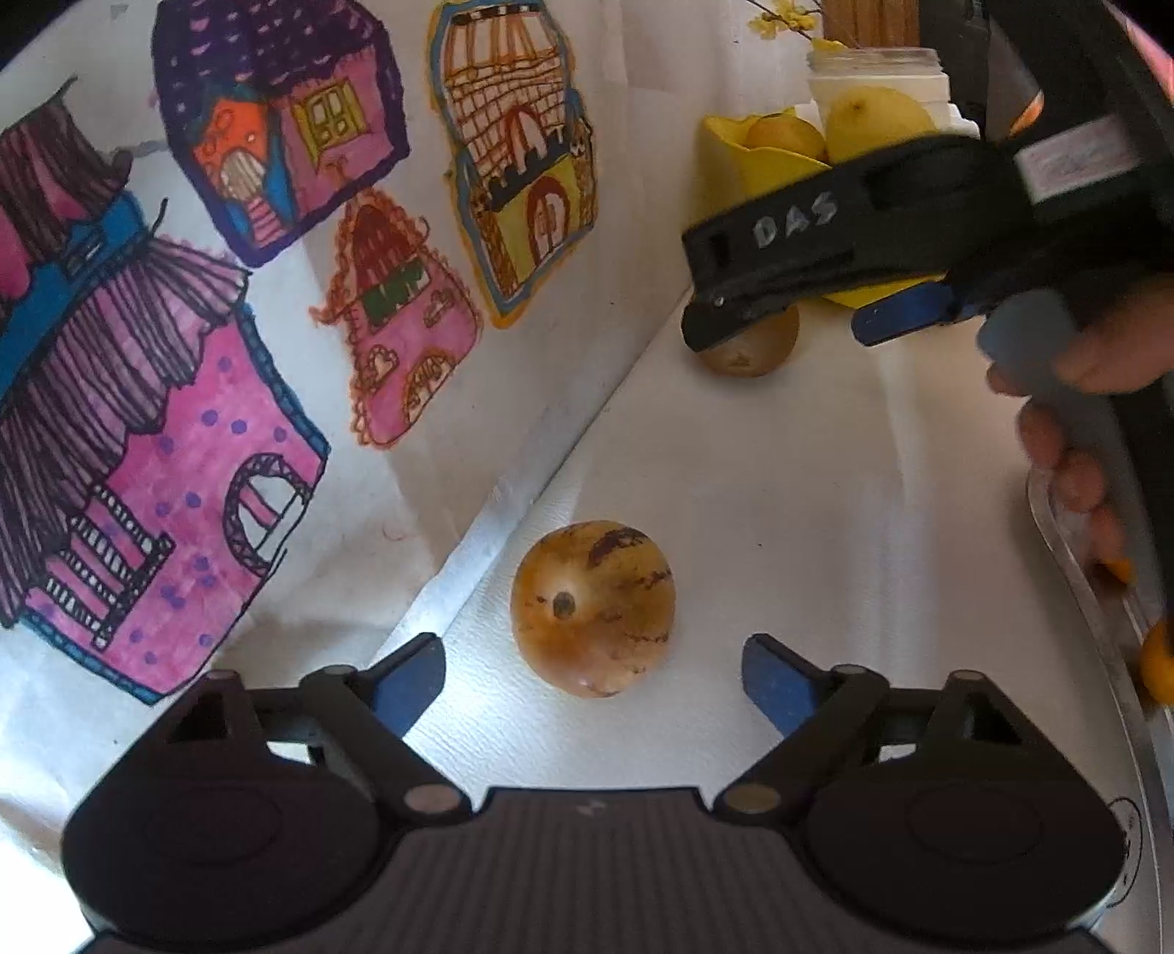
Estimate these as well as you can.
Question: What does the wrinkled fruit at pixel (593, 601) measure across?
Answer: 45 mm

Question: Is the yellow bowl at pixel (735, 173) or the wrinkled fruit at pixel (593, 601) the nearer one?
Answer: The wrinkled fruit

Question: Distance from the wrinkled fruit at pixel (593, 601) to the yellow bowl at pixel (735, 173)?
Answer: 257 mm

